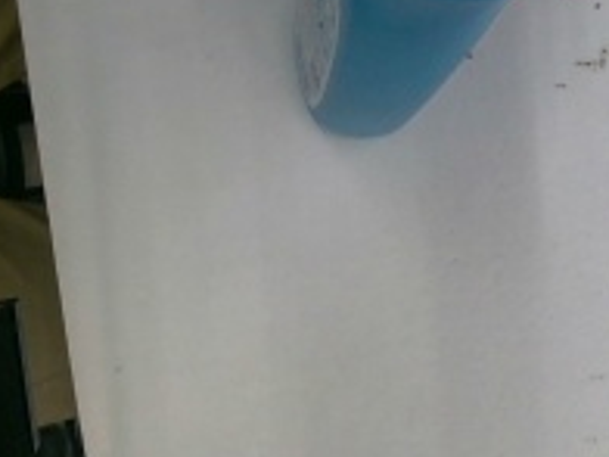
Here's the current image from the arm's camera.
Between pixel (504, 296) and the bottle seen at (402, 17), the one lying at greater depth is pixel (504, 296).
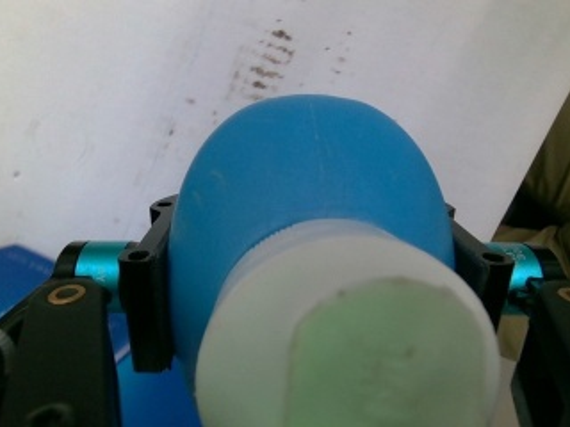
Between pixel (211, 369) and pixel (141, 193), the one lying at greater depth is pixel (141, 193).
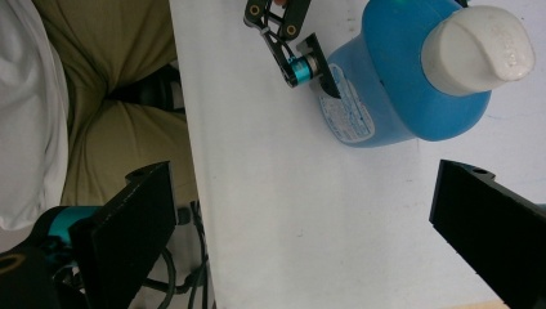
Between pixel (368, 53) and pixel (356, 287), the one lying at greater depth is pixel (356, 287).
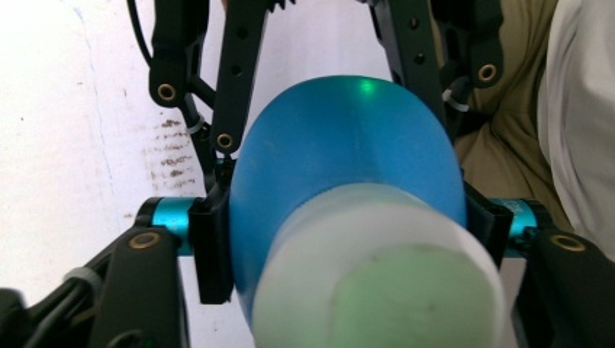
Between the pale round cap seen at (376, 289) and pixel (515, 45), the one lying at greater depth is pixel (515, 45).
